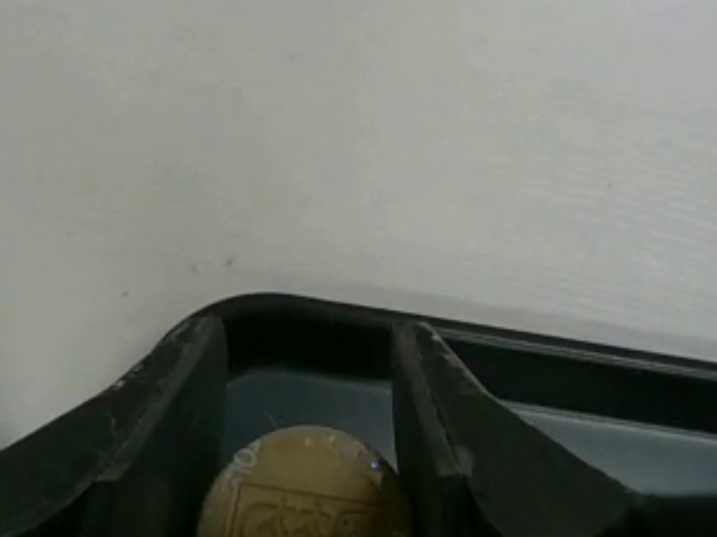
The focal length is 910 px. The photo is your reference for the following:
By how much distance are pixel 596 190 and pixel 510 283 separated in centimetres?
4.6

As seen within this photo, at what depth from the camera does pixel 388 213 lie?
0.975 feet

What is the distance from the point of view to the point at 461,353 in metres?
0.26

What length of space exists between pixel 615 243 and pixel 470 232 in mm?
48

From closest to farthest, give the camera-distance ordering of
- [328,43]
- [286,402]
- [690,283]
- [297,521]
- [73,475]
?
[73,475]
[297,521]
[286,402]
[690,283]
[328,43]

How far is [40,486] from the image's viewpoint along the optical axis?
0.08 meters

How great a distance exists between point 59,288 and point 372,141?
112mm

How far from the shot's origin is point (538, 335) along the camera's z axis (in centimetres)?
26.4

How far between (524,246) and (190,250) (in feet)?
0.35

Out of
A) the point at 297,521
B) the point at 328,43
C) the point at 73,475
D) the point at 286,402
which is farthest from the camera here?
the point at 328,43

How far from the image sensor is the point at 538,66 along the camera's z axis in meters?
0.32

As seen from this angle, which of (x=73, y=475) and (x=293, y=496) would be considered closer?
(x=73, y=475)

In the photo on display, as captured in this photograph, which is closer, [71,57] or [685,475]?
[685,475]

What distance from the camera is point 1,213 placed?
288 mm

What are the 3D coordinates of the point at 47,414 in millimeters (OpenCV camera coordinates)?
(-92, 43, 267)

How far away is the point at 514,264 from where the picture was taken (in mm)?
294

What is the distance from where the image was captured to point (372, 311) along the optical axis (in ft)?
0.85

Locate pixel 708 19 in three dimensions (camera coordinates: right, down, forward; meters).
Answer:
(0.128, -0.091, 0.333)

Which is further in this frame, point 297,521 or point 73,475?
point 297,521

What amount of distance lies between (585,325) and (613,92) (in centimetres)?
8.7

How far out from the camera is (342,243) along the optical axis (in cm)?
29.2

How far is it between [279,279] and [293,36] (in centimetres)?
9.1

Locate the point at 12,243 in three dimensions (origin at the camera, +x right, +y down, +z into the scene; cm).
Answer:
(-10.9, -0.8, 28.4)
